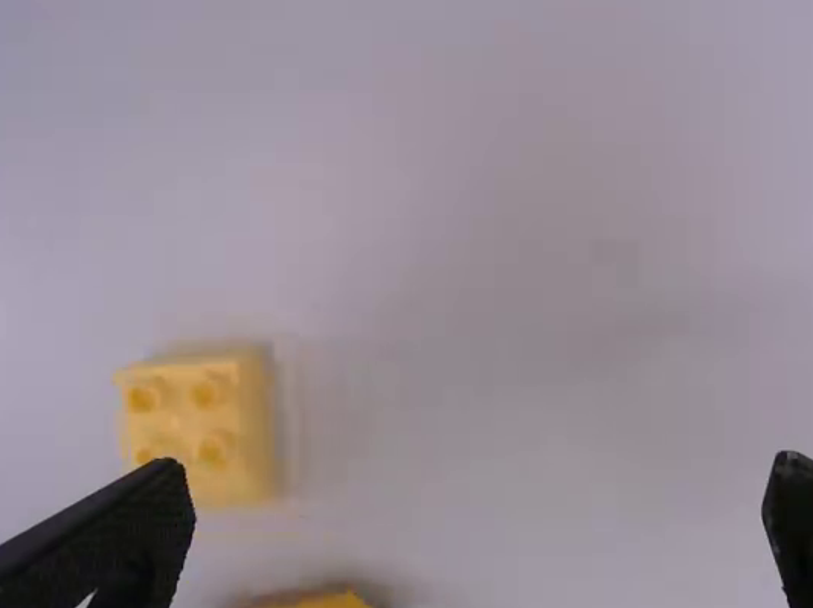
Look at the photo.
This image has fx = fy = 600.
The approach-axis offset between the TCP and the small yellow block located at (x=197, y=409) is 2.2 in.
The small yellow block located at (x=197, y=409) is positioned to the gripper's left.
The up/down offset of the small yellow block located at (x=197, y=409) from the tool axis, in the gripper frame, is 1.1 in down.
